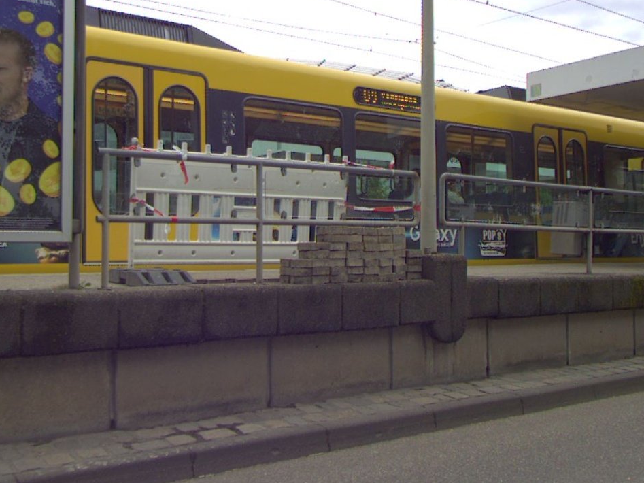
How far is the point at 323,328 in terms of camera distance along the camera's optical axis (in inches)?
206

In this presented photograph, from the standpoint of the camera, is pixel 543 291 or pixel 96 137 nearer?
pixel 96 137

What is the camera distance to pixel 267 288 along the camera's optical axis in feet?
15.9

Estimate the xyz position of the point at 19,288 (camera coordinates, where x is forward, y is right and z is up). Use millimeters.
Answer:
(3702, -1754, -265)

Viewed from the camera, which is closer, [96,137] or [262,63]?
[96,137]

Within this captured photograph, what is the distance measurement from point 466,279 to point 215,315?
8.24ft

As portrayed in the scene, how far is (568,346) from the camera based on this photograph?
23.5 ft

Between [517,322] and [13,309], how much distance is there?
4693 millimetres

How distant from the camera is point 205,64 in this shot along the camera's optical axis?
7.40m

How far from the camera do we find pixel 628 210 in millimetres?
12671

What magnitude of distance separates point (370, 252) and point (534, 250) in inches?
251

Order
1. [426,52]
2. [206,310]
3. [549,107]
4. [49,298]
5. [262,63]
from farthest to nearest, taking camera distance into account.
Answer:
[549,107], [262,63], [426,52], [206,310], [49,298]

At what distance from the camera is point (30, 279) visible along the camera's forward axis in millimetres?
4196

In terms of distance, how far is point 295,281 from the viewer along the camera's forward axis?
498 centimetres

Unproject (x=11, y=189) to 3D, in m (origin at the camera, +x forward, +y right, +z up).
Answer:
(3.87, -1.90, 0.30)

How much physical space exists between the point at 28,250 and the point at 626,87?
8287 millimetres

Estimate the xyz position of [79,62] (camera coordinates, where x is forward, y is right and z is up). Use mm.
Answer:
(4020, -1527, 1078)

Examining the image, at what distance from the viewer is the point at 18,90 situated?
12.8 ft

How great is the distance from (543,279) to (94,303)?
14.8 feet

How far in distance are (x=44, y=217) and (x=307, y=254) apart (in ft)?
6.52

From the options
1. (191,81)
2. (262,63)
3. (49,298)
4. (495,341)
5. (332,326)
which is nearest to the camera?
(49,298)

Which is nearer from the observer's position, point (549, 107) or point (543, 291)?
point (543, 291)

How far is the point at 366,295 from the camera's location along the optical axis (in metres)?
5.41
